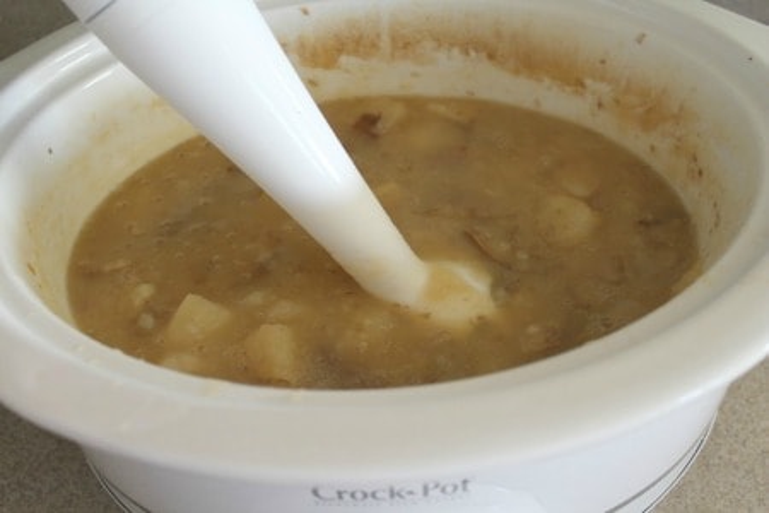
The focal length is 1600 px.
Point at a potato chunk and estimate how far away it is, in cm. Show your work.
Pixel: (195, 322)
Edges: (166, 337), (223, 306)
Apparent size = sqrt((223 - 166)^2 + (337 - 306)^2) = 65 px
Physical size: about 2.4 cm
Depth = focal length * physical size / apparent size = 1600 * 2.4 / 65 = 59.1 cm
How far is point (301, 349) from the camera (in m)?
0.58
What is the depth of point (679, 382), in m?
0.47
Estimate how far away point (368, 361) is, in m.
0.58
